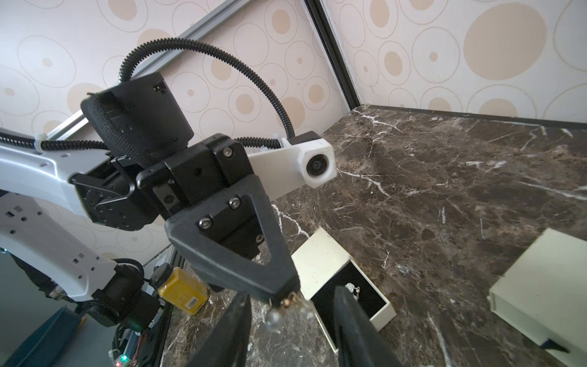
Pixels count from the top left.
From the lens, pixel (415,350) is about 7.9 inches away.
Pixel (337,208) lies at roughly 15.8 inches from the camera.
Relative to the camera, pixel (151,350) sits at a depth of 15.5 inches.
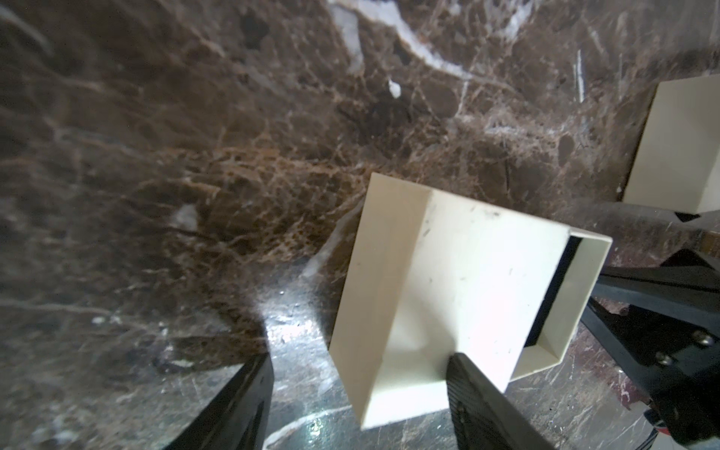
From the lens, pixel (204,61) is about 2.8 inches away.
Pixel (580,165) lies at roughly 6.3 inches from the camera.
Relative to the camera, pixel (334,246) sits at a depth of 4.0 inches.
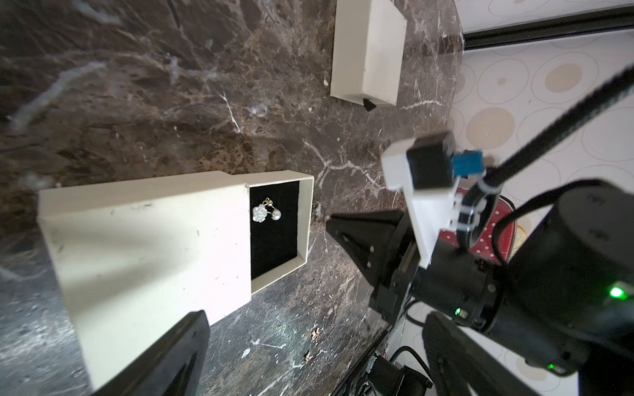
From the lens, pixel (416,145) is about 6.1 inches away.
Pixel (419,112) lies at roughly 16.7 inches from the camera.
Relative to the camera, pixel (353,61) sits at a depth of 7.7 inches.
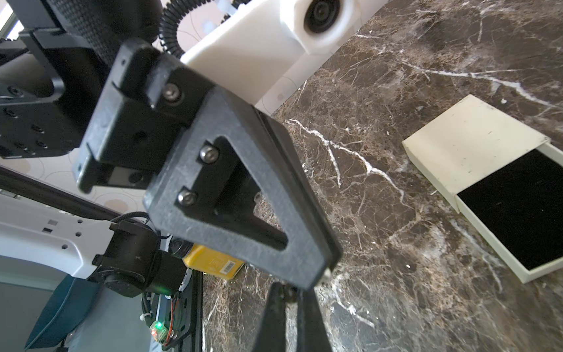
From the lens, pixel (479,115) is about 7.9 inches away.
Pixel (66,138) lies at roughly 6.1 inches from the camera.
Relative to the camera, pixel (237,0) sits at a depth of 4.4 inches.
